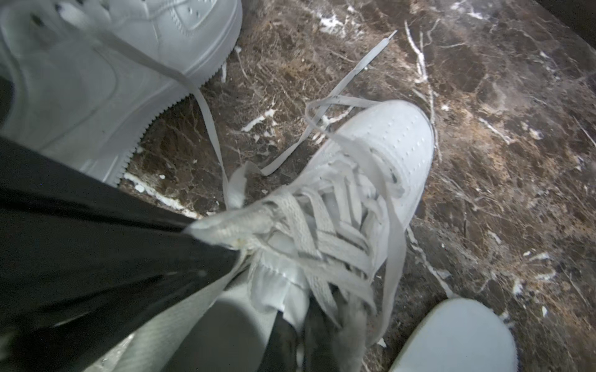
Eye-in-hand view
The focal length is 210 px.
The range from the camera to the shoe seen at 387,145 is 14.9 cm.
Of the point at 118,210 and the point at 226,98, the more distant from the viewpoint is the point at 226,98.
Measured in 3D, the distance from the point at 287,76 to the shoe seen at 387,145 is 13.7 cm.
